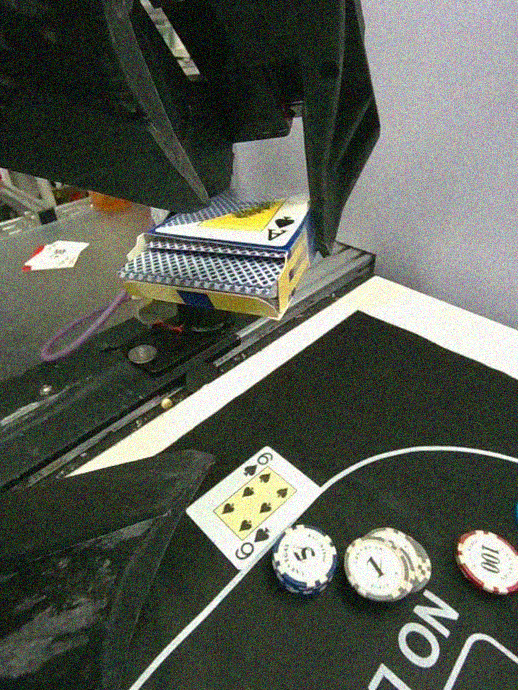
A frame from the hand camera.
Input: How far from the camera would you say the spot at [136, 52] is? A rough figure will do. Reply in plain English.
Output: The distance between the lens and the spot at [136, 52] is 9 cm.
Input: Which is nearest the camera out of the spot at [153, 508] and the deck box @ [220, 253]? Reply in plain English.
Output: From the camera's viewpoint, the closer of the spot at [153, 508] and the deck box @ [220, 253] is the spot at [153, 508].
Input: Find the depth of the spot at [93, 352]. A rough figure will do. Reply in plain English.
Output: The estimated depth of the spot at [93, 352] from the camera is 47 cm.
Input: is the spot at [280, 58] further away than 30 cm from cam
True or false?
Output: false
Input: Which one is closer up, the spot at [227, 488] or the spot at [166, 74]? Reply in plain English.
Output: Looking at the spot at [227, 488] and the spot at [166, 74], what sits nearer the lens is the spot at [166, 74].
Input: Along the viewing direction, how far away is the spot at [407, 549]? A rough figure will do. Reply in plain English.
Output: In camera coordinates, the spot at [407, 549] has a depth of 28 cm.
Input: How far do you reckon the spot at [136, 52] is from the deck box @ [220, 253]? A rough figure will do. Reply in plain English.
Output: The direct distance between the spot at [136, 52] and the deck box @ [220, 253] works out to 9 cm.
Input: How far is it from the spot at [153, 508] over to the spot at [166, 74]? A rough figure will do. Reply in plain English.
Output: The straight-line distance between the spot at [153, 508] and the spot at [166, 74] is 20 cm.
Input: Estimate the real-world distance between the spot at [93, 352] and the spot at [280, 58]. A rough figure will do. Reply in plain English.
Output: The distance of the spot at [93, 352] from the spot at [280, 58] is about 36 cm.
